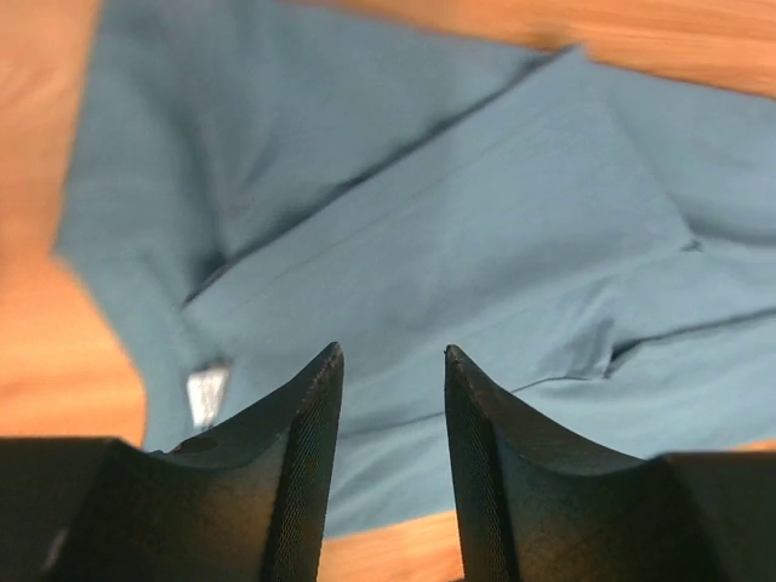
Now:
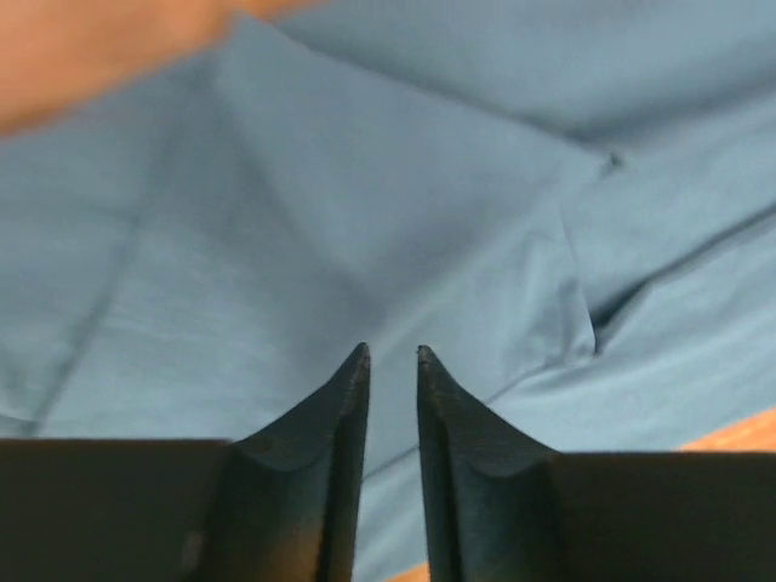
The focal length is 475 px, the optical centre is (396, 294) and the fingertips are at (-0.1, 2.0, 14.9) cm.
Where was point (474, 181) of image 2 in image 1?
[619, 218]
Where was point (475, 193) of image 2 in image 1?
[614, 227]
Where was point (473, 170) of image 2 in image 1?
[624, 211]
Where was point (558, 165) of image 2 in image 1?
[673, 229]
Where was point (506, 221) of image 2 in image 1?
[620, 256]
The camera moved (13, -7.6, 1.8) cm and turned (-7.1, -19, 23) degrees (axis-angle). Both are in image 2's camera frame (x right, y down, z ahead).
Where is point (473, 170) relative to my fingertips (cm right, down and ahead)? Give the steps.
Match in image 1: (624, 211)
Lens distortion: small
Corrected for the turn = (624, 211) rotated by (7.1, 19, -23) degrees = (791, -26)
Parallax in x = 791 - 473 = 318 px
Pixels from centre = 791 - 396 = 395 px
Depth = (focal length × move right - pixels from centre × move ahead) / parallax = (475 × 13 - 395 × 1.8) / 318 = (6175 - 711) / 318 = 5464 / 318 = 17.2 cm
Right of the camera = (x - centre x) × depth / focal length = (473 - 396) × 17.2 / 475 = 2.8 cm
Down from the camera = (y - centre y) × depth / focal length = (170 - 294) × 17.2 / 475 = -4.5 cm
From the fingertips = (right, down, depth) - fingertips = (2.8, -4.5, 17.2) - (-0.1, 2.0, 14.9) = (2.9, -6.5, 2.3) cm
Is that point where the fingertips would close? no
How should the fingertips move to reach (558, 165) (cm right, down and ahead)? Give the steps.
Match in image 1: (673, 229)
Lens distortion: small
Corrected for the turn = (673, 229) rotated by (7.1, 19, -23) degrees = (877, -43)
Parallax in x = 877 - 558 = 319 px
Pixels from centre = 877 - 396 = 481 px
Depth = (focal length × move right - pixels from centre × move ahead) / parallax = (475 × 13 - 481 × 1.8) / 319 = (6175 - 865.8) / 319 = 5309.2 / 319 = 16.6 cm
Right of the camera = (x - centre x) × depth / focal length = (558 - 396) × 16.6 / 475 = 5.7 cm
Down from the camera = (y - centre y) × depth / focal length = (165 - 294) × 16.6 / 475 = -4.5 cm
From the fingertips = (right, down, depth) - fingertips = (5.7, -4.5, 16.6) - (-0.1, 2.0, 14.9) = (5.8, -6.5, 1.7) cm
Is that point where the fingertips would close? no
